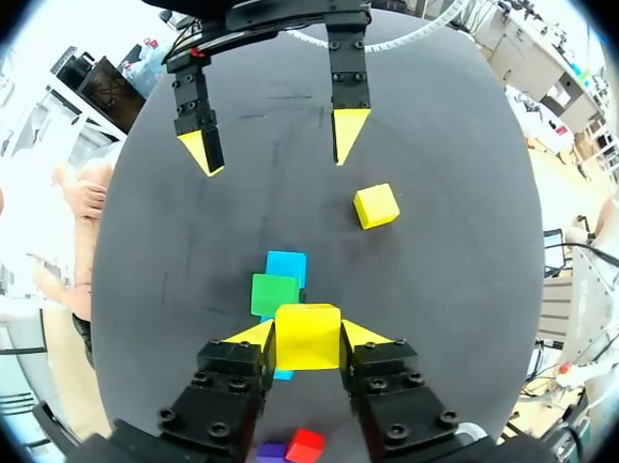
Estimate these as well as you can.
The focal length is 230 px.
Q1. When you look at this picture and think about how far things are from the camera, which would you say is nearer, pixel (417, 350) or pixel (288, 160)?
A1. Should be pixel (417, 350).

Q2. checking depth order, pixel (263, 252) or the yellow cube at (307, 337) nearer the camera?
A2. I'd say the yellow cube at (307, 337).

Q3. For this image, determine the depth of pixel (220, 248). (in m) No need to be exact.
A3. Pixel (220, 248) sits about 0.22 meters away.

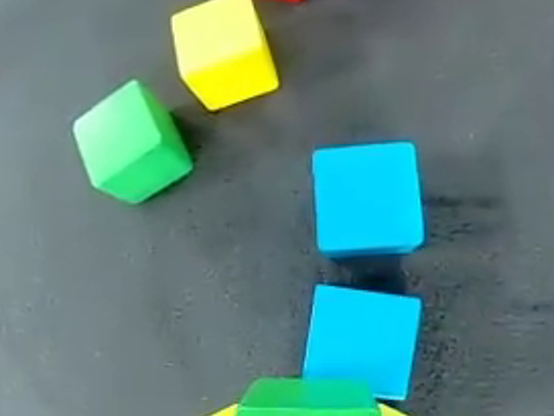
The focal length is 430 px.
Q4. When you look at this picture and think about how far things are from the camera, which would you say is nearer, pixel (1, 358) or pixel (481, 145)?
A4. Should be pixel (481, 145).

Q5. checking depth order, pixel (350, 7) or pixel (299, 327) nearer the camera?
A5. I'd say pixel (299, 327).

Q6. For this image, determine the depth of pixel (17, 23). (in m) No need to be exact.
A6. Pixel (17, 23) sits about 0.21 meters away.

